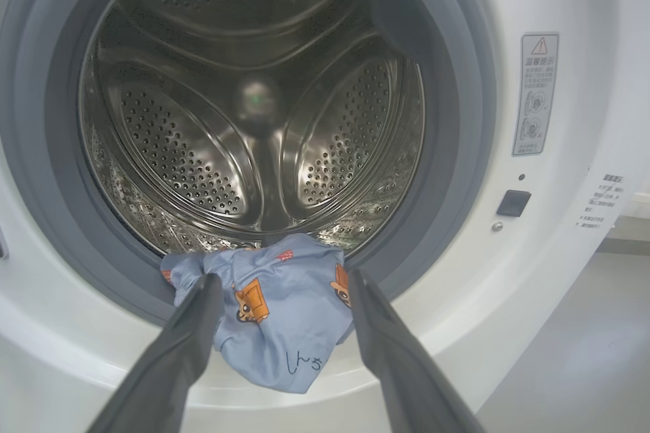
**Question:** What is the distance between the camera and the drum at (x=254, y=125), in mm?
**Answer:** 546 mm

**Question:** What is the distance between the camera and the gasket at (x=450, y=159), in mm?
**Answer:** 242 mm

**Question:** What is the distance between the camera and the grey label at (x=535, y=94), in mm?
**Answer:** 216 mm

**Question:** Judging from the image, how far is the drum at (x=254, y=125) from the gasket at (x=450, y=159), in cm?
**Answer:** 37.4 cm

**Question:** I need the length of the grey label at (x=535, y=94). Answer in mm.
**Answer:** 83 mm

